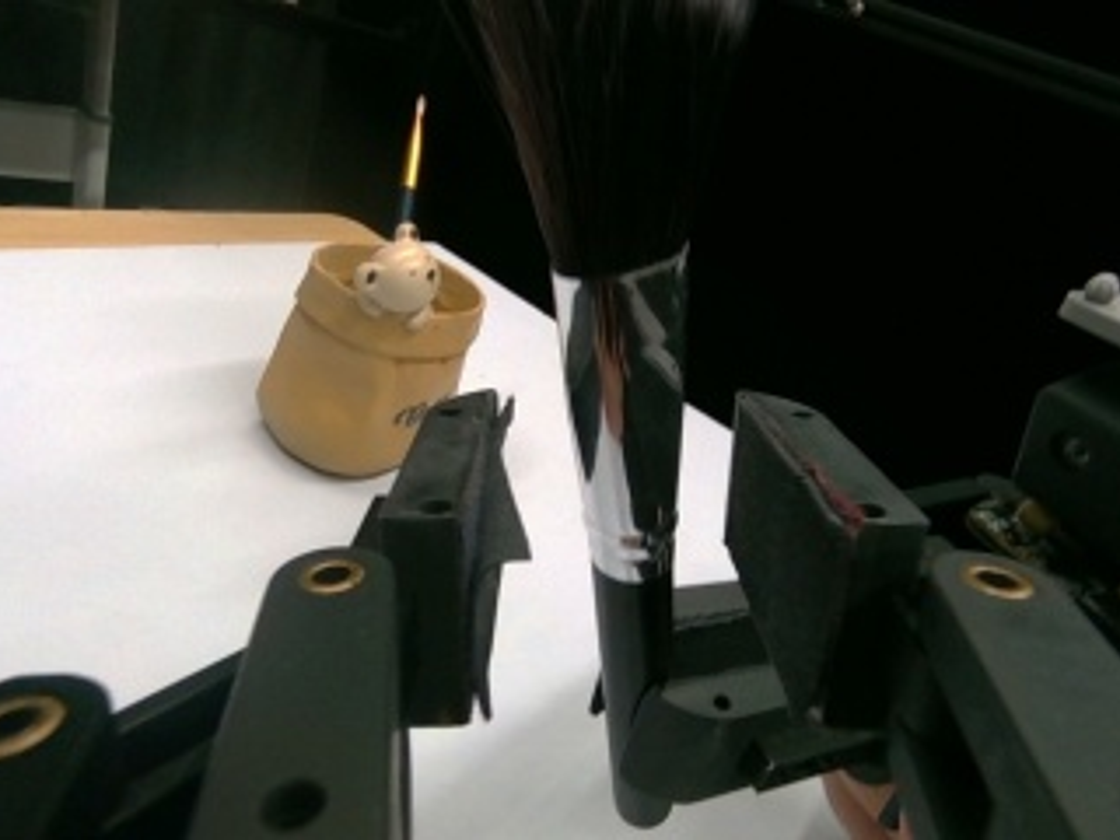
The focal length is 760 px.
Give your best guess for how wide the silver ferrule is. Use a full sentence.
Width-wise, the silver ferrule comes in at 0.013m.
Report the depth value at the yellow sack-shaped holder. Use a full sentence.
From the lens, the yellow sack-shaped holder is about 0.291m away.
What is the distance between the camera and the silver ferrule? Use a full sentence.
The z-distance from the camera to the silver ferrule is 0.084m.
